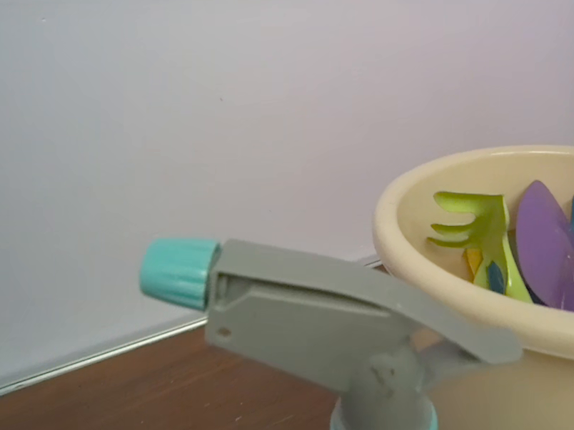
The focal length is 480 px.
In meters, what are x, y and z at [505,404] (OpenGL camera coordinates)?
(0.096, -0.078, -0.198)

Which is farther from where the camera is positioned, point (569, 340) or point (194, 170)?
point (194, 170)

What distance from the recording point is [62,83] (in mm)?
444

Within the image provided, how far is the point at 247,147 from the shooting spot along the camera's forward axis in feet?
1.68

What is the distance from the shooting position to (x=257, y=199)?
1.748 ft

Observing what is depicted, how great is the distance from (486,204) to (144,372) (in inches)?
12.70

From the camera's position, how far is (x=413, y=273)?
20.7 centimetres

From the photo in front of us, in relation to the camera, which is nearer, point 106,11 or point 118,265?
point 106,11

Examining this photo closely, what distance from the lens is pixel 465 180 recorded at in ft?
1.01

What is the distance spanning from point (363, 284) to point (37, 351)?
46.7cm

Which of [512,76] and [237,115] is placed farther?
[512,76]

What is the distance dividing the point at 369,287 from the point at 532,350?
0.10 meters

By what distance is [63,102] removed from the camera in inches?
17.67

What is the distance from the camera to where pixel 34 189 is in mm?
466

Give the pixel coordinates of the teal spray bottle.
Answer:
(372, 396)

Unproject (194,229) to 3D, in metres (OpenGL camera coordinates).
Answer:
(-0.085, -0.013, -0.522)

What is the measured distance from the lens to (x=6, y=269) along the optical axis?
48.1 centimetres

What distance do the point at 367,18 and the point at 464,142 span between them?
209 mm
